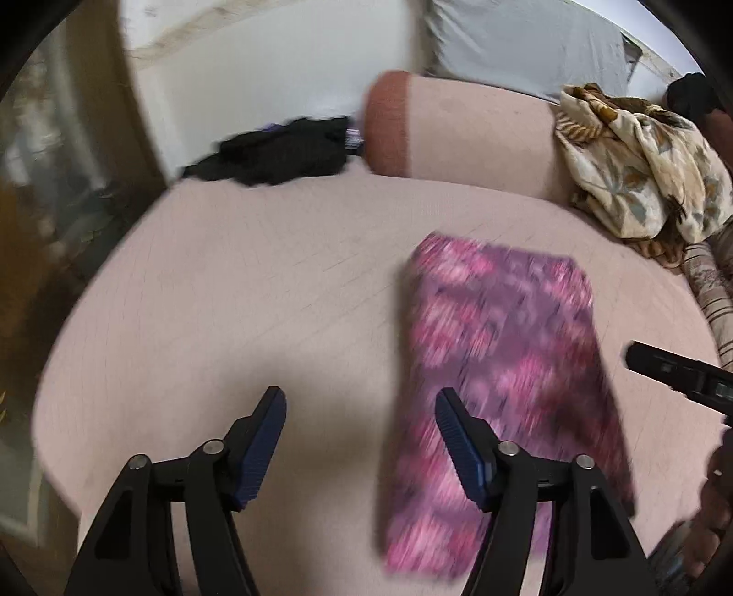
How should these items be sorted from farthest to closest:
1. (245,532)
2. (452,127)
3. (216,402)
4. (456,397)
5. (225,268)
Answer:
1. (452,127)
2. (225,268)
3. (216,402)
4. (245,532)
5. (456,397)

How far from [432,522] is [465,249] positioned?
21.2 centimetres

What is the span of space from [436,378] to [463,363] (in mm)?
21

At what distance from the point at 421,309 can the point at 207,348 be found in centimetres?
19.9

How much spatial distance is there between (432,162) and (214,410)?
0.529m

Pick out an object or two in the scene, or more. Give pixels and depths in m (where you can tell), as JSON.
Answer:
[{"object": "pink bolster cushion", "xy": [458, 133], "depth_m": 0.432}, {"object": "crumpled black garment", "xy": [274, 149], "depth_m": 0.432}, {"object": "floral cream blanket", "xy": [642, 169]}]

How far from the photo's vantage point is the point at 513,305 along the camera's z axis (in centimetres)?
21.0

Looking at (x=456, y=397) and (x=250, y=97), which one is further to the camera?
(x=250, y=97)

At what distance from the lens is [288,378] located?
0.223m

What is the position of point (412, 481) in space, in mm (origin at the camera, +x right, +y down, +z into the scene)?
(28, 100, 148)

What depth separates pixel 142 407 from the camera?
194 millimetres

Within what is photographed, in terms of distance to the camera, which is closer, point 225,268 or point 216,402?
point 216,402

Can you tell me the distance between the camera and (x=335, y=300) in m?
0.278

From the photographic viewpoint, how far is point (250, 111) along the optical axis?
664 mm

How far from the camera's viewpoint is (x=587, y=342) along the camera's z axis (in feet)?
0.646

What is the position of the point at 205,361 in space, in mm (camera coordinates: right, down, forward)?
(-149, 42, 230)

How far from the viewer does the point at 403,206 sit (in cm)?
40.4

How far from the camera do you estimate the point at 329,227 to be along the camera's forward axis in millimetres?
363
